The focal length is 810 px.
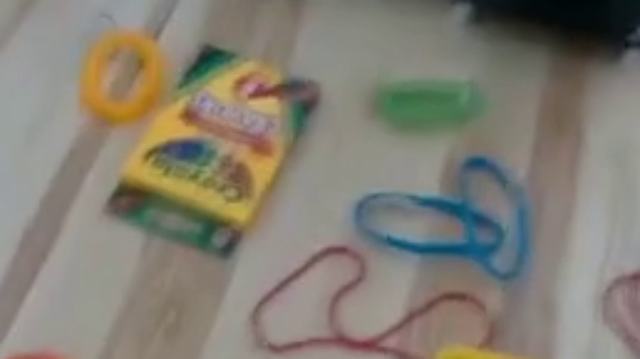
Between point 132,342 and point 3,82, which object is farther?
point 3,82

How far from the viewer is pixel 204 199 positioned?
1.350 feet

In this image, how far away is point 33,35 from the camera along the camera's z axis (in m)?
0.474

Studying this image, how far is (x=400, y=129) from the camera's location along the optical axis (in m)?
0.453

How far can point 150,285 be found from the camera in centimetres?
39.4

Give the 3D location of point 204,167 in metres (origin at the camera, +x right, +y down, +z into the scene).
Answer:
(-0.059, -0.005, 0.421)

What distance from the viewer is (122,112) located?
1.451ft

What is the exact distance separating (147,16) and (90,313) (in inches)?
7.46

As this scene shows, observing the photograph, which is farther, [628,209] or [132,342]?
[628,209]

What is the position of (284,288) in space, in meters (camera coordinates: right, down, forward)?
(-0.018, 0.055, 0.397)

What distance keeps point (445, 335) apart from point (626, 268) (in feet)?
0.351

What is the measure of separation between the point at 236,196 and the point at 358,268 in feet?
0.235

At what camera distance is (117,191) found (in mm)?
421

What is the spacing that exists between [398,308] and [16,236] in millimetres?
193

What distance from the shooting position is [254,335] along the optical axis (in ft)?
1.257

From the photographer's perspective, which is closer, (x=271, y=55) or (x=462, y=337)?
(x=462, y=337)

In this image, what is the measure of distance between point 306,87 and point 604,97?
0.176 meters

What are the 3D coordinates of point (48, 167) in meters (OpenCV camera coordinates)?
(-0.141, -0.005, 0.428)

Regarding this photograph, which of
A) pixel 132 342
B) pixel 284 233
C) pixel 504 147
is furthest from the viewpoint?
pixel 504 147

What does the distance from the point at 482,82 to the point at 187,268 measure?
204 millimetres

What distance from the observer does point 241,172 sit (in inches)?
16.59

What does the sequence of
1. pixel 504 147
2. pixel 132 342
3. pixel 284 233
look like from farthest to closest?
pixel 504 147
pixel 284 233
pixel 132 342

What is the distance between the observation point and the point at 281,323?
0.387m
